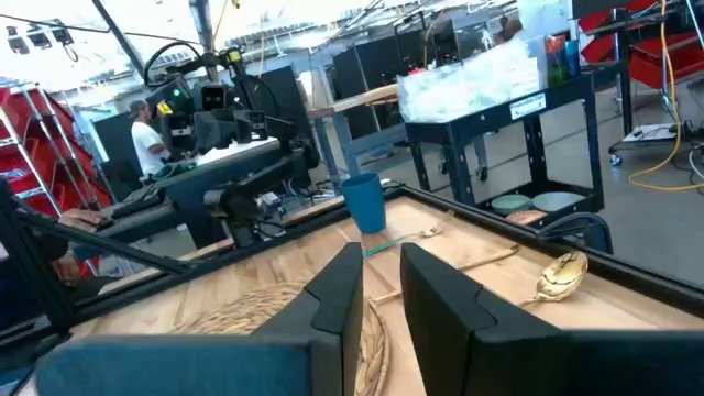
Packing a shelf left to right in the order shown in the photo, does the cup at (360,188) go in after or before the gold spoon at (565,271)?
Before.

Turn this picture upside down. Is the fork at (429,232) then on the right or left of the gold spoon at (565,271)?
Right.

For an observer way out past the gold spoon at (565,271) and the fork at (429,232), facing the camera, which would be the background object, the gold spoon at (565,271) or the fork at (429,232)?
The gold spoon.

